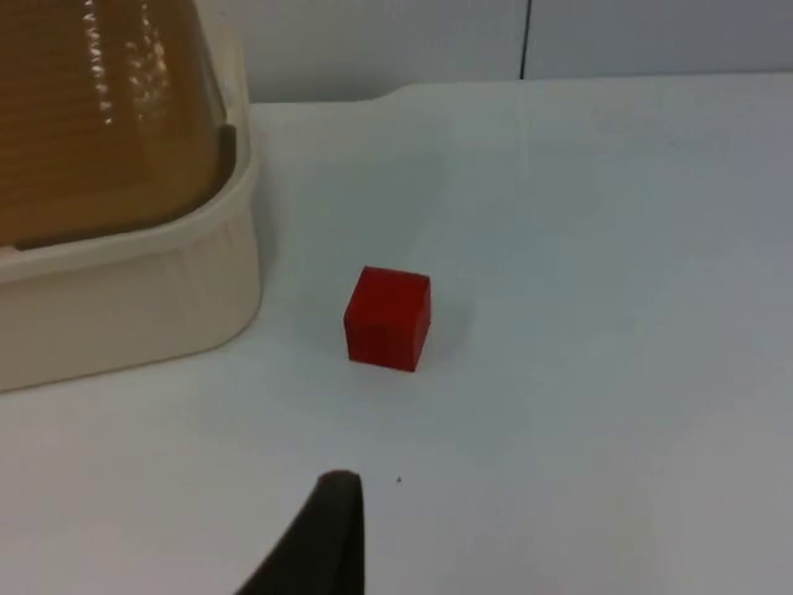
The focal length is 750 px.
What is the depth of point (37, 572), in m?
0.45
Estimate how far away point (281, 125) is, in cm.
74.2
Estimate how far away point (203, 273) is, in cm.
49.0
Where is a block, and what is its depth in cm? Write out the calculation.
Position in the image: (387, 319)
Edge pixels: (378, 365), (396, 271)
Span in pixels = √((396 − 378)² + (365 − 271)²) = 96 px
Physical span ≈ 6.8 cm
Depth = focal length × physical span ÷ span in pixels = 750 × 6.8 ÷ 96 = 53.1 cm
